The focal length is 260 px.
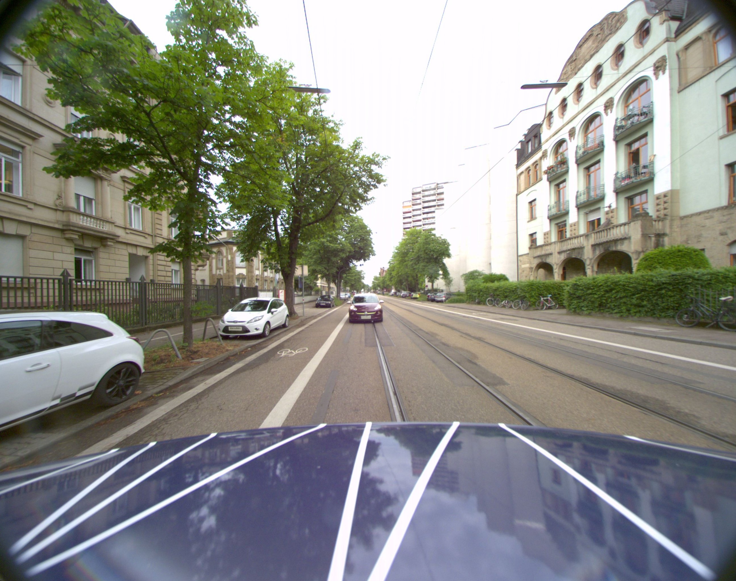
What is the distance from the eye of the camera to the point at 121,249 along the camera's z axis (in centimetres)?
1545

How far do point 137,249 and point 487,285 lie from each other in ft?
88.8

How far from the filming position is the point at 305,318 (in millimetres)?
16122

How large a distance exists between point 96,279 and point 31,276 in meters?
2.85

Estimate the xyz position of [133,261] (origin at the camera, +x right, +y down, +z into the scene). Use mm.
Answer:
(-15990, -2133, 17490)

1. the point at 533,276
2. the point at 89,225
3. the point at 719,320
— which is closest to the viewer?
the point at 719,320

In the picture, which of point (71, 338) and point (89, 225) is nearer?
point (71, 338)

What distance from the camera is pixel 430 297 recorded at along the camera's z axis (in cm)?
3779

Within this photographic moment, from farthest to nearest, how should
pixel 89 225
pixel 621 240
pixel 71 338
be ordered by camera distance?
pixel 621 240 > pixel 89 225 > pixel 71 338

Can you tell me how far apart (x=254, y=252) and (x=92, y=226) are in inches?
323

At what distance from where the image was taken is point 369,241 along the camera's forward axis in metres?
39.9

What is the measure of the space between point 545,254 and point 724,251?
32.2ft

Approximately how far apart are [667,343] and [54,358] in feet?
43.8

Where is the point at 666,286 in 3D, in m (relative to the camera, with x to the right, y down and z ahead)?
(11.20, -0.27, 9.74)

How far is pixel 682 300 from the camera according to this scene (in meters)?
9.33

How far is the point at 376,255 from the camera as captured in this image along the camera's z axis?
40.4 metres

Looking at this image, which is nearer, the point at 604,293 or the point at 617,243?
the point at 604,293

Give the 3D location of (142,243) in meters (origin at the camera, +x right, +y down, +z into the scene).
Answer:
(-14.85, -3.29, 16.94)

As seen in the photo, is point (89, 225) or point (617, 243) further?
point (617, 243)

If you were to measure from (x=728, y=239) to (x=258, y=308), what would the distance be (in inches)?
883

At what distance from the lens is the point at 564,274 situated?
73.2 ft

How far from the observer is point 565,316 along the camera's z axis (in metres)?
14.3

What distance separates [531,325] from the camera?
11972 mm
